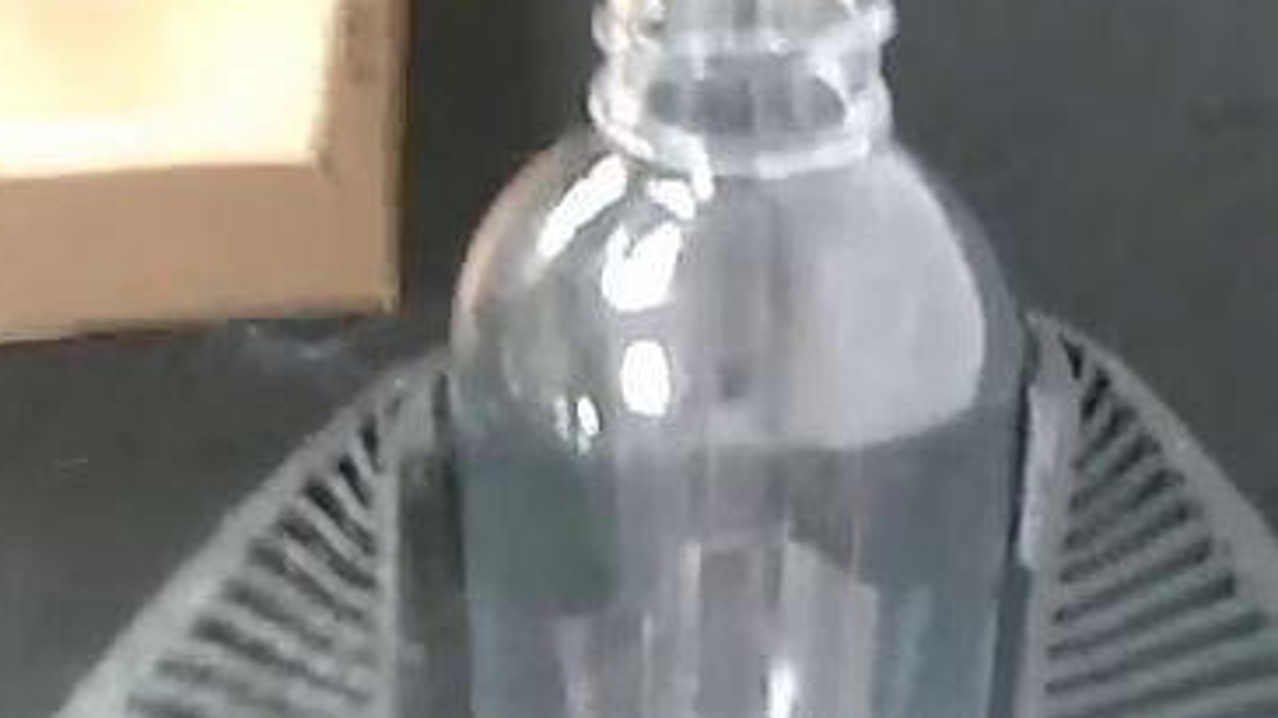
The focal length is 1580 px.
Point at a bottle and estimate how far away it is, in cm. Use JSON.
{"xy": [737, 369], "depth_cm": 10.1}
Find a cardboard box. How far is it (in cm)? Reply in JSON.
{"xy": [36, 43], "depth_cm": 27.6}
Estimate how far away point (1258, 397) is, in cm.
24.3
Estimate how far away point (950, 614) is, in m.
0.108
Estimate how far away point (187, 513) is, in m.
0.235
